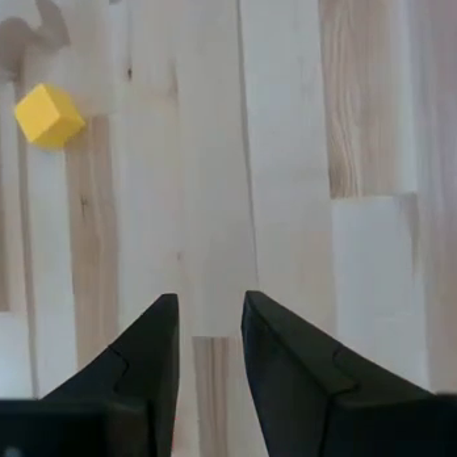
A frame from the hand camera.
Question: gap between jaw tips and the small yellow block (cm)? Roughly is fine.
Answer: 21 cm

